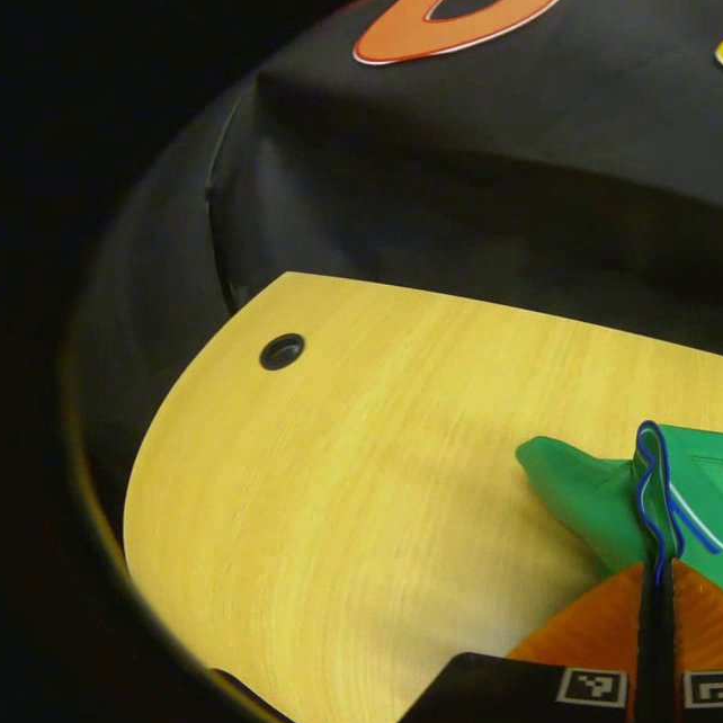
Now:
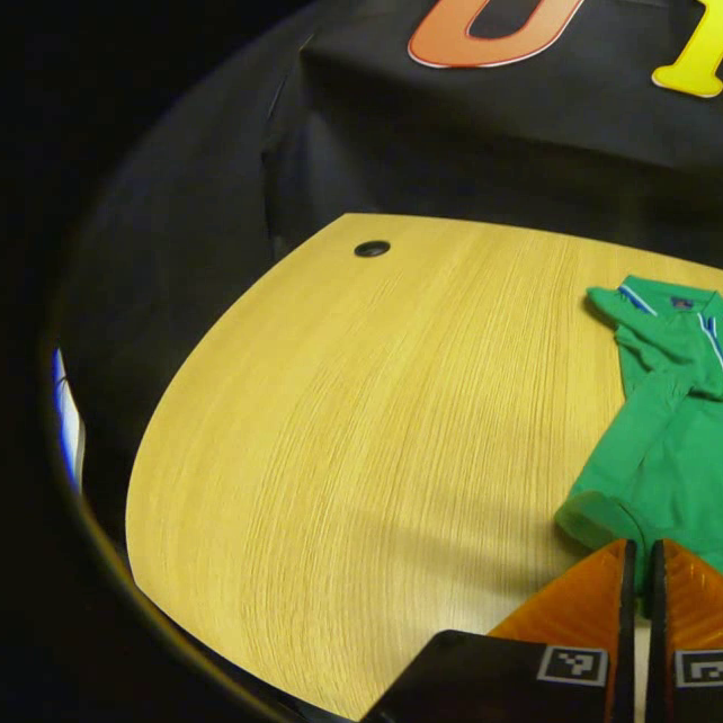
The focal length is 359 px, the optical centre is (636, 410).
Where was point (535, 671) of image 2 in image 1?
on the gripper
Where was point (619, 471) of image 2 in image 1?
out of view
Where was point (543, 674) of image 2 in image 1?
on the gripper
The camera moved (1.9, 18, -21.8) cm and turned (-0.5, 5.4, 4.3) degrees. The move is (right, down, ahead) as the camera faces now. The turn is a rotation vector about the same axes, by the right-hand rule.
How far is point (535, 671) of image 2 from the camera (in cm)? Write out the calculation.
In image 1: it moves with the camera, so can't triangulate
Depth by eye ~ 5.9 cm
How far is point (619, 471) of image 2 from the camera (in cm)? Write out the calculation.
In image 1: out of view, so can't triangulate
Depth by eye ~ 26.1 cm
